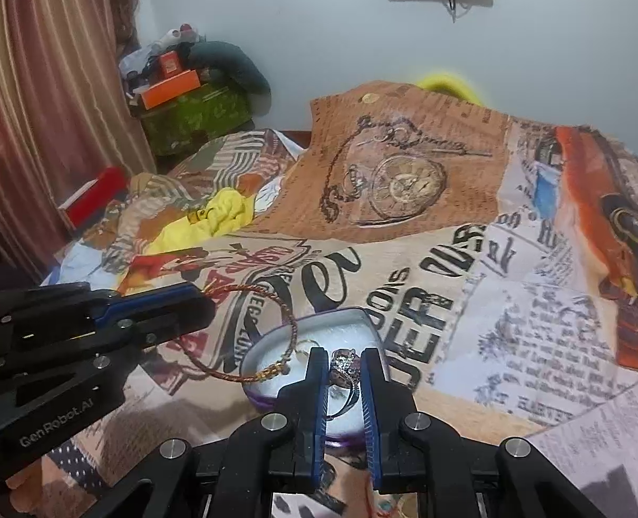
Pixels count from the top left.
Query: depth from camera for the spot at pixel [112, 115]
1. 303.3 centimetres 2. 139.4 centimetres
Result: 2
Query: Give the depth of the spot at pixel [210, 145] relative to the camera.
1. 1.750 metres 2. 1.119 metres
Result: 2
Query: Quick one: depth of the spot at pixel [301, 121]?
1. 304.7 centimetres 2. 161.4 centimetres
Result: 2
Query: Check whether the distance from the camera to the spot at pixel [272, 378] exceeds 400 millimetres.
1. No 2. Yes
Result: 1
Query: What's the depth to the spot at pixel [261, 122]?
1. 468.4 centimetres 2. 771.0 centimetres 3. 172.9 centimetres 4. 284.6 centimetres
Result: 3
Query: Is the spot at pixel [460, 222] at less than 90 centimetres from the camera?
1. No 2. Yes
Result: 2
